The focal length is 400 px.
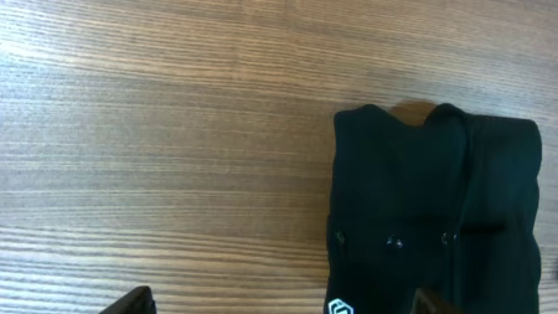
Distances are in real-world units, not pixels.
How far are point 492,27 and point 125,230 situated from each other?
0.354m

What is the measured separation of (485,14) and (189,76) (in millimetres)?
259

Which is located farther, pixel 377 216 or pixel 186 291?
pixel 186 291

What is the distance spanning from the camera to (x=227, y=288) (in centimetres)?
34.0

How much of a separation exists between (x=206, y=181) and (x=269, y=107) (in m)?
0.078

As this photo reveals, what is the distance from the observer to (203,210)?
0.326m

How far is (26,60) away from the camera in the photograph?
28.7 cm

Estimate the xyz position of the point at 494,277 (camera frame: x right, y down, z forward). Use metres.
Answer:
(0.166, 0.093, 0.303)

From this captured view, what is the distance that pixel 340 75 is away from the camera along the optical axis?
1.084ft

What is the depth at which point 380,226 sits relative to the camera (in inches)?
11.42

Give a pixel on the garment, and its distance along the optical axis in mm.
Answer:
(434, 220), 295 mm

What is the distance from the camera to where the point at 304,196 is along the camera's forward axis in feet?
1.116

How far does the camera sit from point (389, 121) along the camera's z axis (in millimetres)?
304

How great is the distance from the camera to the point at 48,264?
310 millimetres

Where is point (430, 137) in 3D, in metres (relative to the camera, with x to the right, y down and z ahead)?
(0.113, -0.015, 0.297)

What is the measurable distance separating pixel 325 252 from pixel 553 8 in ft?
0.989

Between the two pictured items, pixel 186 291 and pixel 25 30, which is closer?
pixel 25 30
